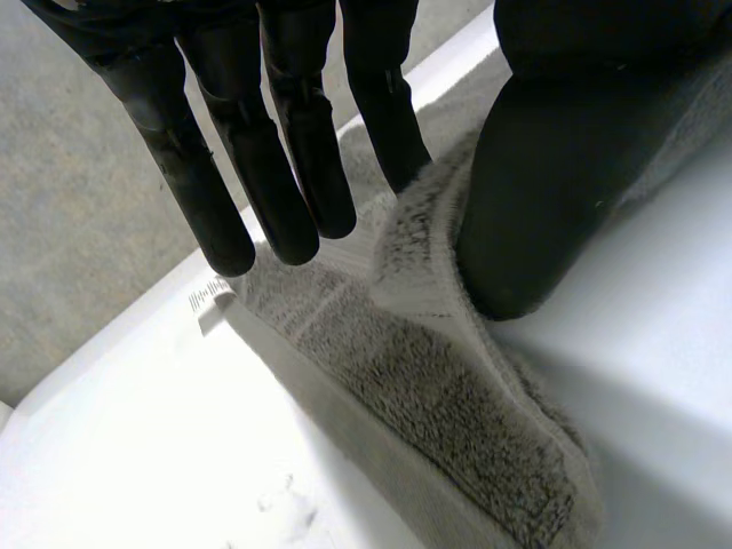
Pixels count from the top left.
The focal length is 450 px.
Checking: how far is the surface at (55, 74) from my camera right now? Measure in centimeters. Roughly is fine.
57 cm

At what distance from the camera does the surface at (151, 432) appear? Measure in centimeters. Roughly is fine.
35 cm

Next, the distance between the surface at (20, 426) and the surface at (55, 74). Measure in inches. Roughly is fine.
17 in

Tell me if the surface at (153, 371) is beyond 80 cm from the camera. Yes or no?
no

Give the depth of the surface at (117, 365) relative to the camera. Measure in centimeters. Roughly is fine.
50 cm

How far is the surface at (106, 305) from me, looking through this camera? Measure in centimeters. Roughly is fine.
66 cm

